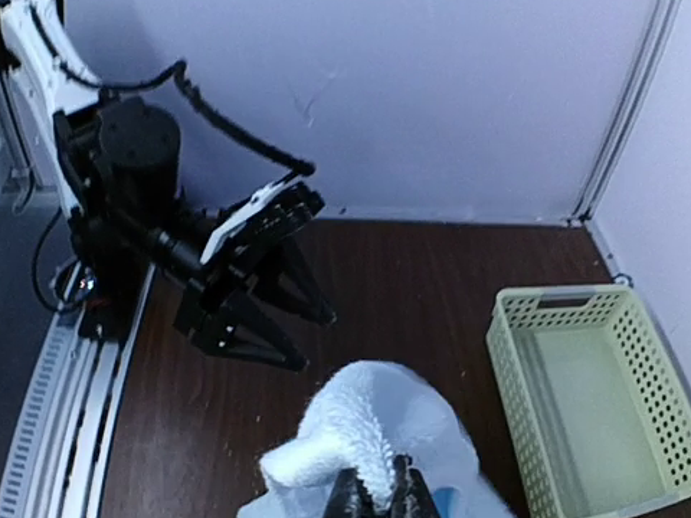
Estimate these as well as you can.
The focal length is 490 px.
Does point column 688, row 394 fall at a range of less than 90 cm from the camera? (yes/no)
Yes
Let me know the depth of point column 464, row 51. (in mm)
629 mm
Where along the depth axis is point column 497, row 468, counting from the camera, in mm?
491 mm
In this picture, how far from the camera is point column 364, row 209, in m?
0.835 m
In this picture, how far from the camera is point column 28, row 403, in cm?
49.5 cm
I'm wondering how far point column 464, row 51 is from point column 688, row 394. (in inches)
23.0 in
